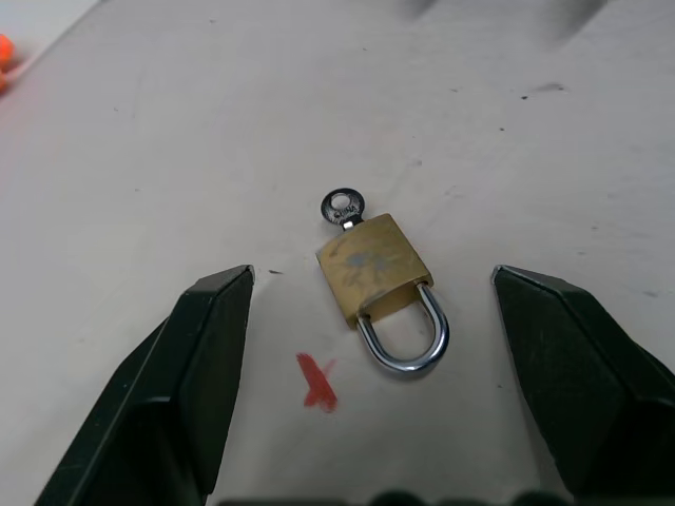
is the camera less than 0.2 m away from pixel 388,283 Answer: yep
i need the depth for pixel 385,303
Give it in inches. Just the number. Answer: 4.2
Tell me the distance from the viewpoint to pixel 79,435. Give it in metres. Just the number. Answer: 0.058
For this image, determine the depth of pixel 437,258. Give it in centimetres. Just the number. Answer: 11.9
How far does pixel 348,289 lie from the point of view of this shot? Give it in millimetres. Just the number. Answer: 108
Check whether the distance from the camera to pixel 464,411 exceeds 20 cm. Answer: nope
